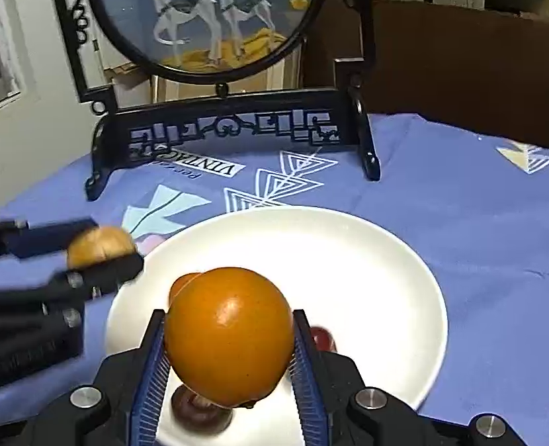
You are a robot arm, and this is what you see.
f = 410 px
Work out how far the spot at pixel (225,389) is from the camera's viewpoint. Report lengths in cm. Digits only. 9.3
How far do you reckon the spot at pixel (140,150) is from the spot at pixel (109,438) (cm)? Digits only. 54.5
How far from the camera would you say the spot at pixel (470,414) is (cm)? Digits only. 23.8
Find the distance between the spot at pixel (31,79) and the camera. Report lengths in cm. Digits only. 118.0
